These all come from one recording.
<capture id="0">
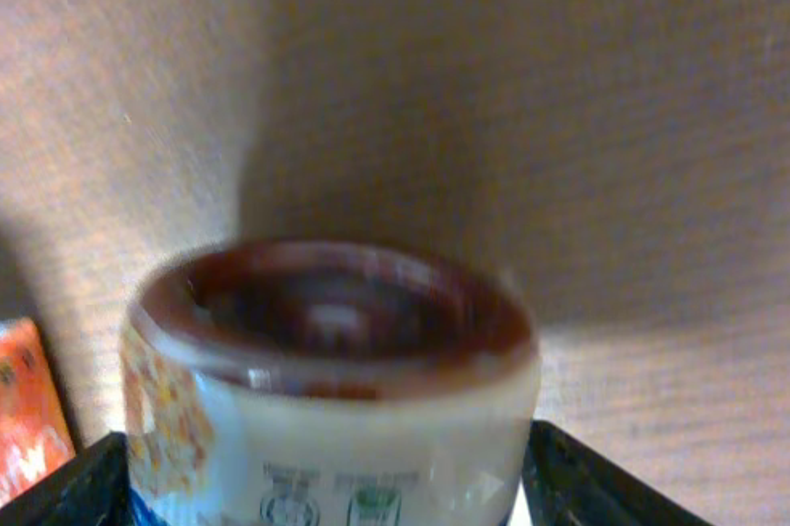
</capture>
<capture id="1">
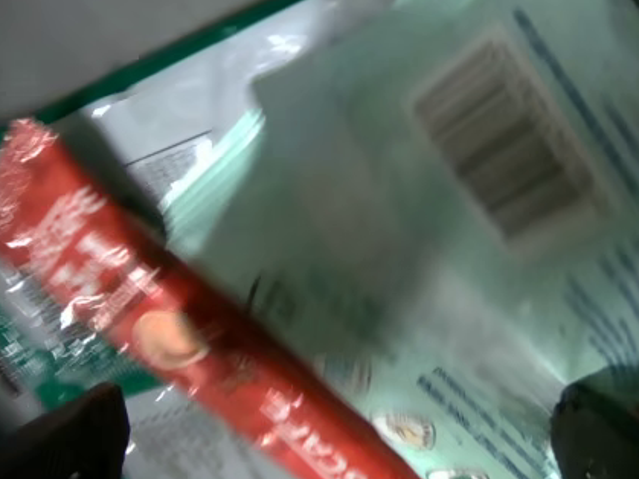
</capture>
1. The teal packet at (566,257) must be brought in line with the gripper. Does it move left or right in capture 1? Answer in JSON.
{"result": "left"}
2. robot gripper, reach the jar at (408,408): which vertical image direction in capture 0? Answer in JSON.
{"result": "up"}
